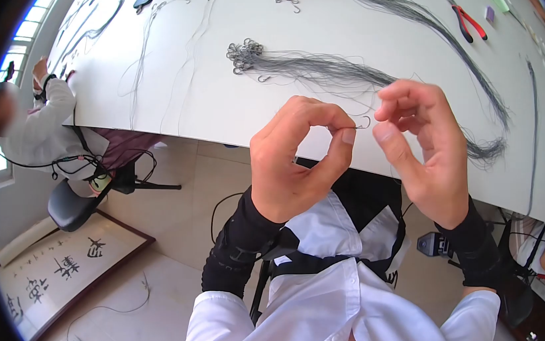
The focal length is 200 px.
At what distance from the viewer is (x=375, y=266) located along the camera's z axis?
14.15 inches

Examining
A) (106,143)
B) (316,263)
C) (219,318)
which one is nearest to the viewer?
(219,318)

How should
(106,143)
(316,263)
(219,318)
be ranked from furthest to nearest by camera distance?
(106,143)
(316,263)
(219,318)

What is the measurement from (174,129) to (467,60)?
1.643 feet

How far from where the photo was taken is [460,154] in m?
0.104

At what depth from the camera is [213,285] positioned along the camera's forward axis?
275 mm

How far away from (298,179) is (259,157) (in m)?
0.037

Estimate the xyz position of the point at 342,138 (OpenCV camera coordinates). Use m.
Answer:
(0.052, -0.025, 0.144)

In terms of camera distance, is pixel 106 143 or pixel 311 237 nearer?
pixel 311 237

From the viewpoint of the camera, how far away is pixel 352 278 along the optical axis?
30.9 centimetres

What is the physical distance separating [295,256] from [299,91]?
329mm

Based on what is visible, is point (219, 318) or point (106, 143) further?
point (106, 143)

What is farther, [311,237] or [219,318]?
[311,237]

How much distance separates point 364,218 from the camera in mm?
405

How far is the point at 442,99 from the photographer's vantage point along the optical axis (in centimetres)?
9.7

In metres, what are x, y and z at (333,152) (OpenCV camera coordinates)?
(0.046, -0.014, 0.148)

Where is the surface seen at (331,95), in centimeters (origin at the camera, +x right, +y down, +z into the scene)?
(7.2, -9.3, 23.3)

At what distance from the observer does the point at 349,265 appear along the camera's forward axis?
317 millimetres

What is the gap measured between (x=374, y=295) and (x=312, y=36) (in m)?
0.427

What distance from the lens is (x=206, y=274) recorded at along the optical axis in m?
0.288

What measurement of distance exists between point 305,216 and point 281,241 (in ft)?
0.616

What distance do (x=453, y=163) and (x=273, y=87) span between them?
211 millimetres

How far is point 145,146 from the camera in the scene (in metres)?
0.744
